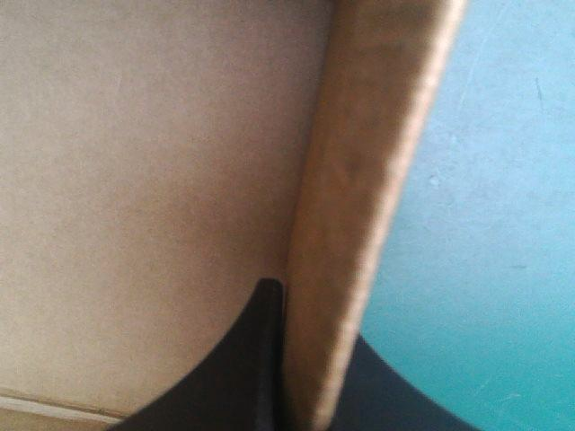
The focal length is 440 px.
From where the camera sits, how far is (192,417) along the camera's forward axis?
6.1cm

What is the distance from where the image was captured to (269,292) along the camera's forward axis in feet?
0.35

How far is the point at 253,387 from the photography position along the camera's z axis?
70 mm

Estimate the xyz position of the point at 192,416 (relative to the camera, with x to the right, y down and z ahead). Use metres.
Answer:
(-0.013, 0.030, 0.061)

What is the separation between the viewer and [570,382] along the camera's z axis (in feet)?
0.57

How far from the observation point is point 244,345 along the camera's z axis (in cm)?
8.4

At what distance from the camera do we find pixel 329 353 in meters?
0.07

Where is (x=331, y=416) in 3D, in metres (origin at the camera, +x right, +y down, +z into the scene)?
(0.006, 0.031, 0.063)

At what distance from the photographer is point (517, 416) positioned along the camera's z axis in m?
0.18

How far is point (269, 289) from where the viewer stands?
0.359 ft

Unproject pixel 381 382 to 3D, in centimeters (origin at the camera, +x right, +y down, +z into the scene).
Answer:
(1.5, 3.1, 7.3)

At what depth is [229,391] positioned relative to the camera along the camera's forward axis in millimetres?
69
